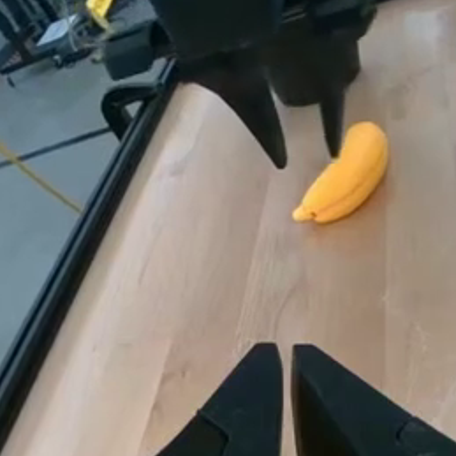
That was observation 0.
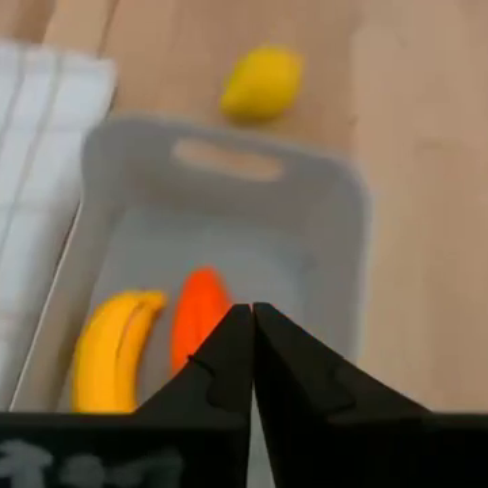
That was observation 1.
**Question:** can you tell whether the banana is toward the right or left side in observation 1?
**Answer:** left

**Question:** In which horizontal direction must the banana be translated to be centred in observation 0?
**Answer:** left

